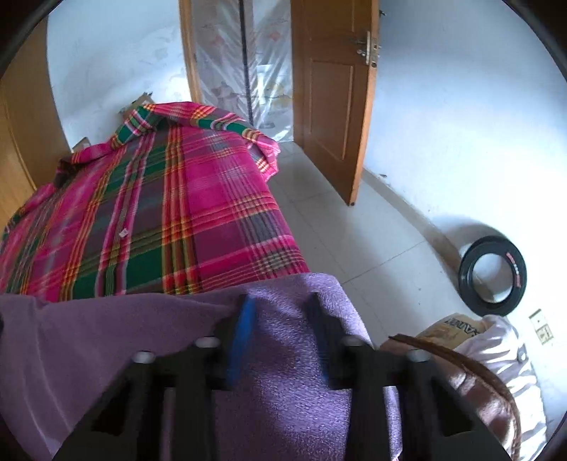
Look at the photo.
**The spot at pixel column 449, row 276 is how far from the camera in centimeters? Answer in JSON.**
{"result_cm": 89.9}

**Compute the depth of the spot at pixel column 344, row 184 in camera coordinates. I need it in centimeters. Answer in JSON.**
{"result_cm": 123.9}

**Measure the spot at pixel column 157, row 179 to the spot at pixel column 344, row 184, straight line. I need it in centimeters. Answer in JSON.**
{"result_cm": 115.7}

**Let me know whether the spot at pixel column 360, row 159 is farther from the camera than 230 centimetres. Answer in JSON.**
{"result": false}

**What is the Euclidean distance between the spot at pixel column 327, row 219 and the spot at pixel column 334, row 341 in centimeters? Answer in JSON.**
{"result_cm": 114.3}

**What depth does the camera see the spot at pixel column 327, row 219 at in centimeters? Answer in JSON.**
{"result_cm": 118.7}

